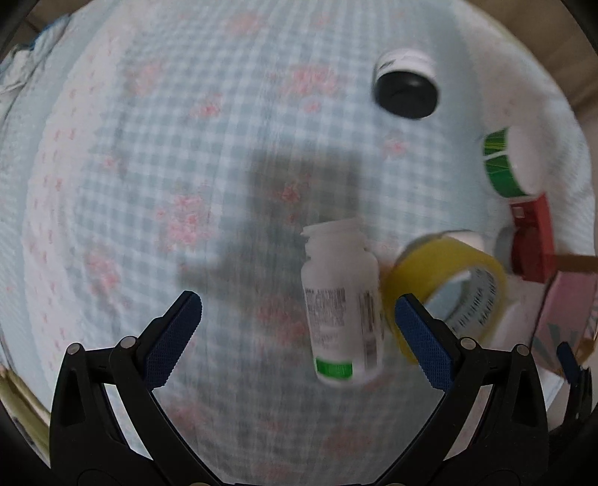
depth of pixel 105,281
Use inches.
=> 6.4 in
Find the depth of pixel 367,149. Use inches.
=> 7.2 in
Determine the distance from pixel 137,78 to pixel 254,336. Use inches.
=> 12.1 in
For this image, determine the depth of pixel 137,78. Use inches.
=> 6.9 in
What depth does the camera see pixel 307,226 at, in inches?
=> 6.9 in
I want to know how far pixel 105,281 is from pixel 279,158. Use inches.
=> 8.1 in
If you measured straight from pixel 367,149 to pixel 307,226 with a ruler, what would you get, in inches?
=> 3.4 in
